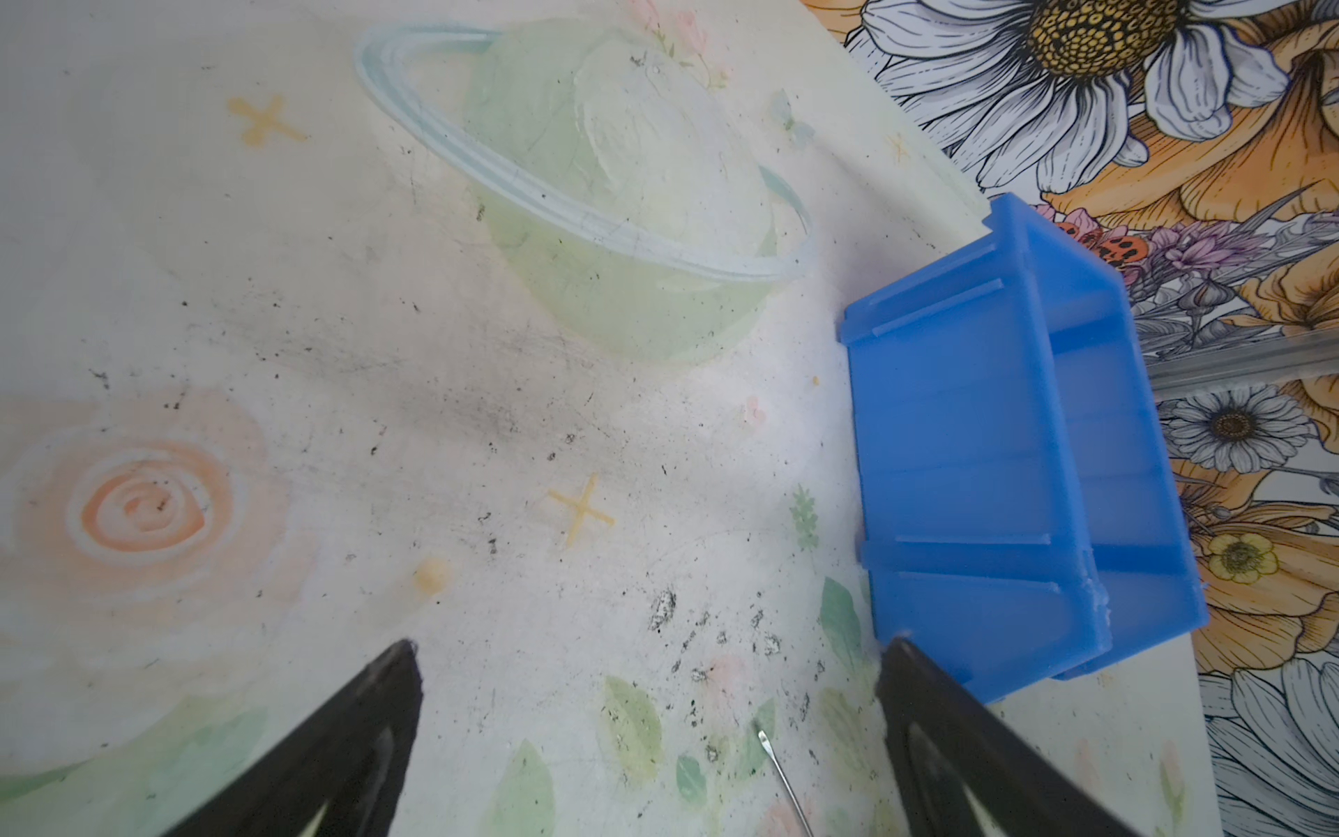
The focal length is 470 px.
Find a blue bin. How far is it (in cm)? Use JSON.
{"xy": [1015, 471], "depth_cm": 22.7}
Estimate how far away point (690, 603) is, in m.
0.229
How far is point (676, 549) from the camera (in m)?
0.232
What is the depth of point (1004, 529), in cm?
22.9
